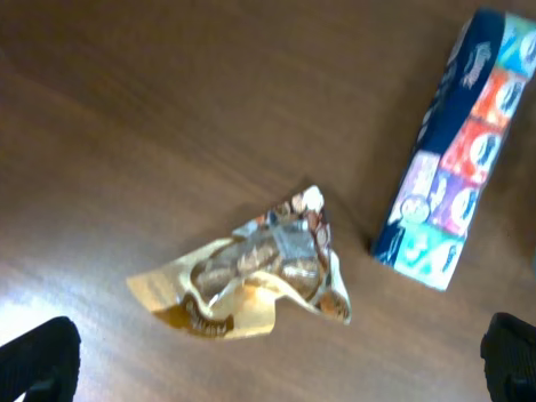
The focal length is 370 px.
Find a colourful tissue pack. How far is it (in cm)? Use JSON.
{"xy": [463, 149], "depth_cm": 34.7}
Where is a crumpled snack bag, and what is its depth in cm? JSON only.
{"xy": [252, 274], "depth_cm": 36.1}
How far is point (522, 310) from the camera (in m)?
0.391
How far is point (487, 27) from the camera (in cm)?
35.0
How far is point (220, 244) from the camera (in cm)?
39.6
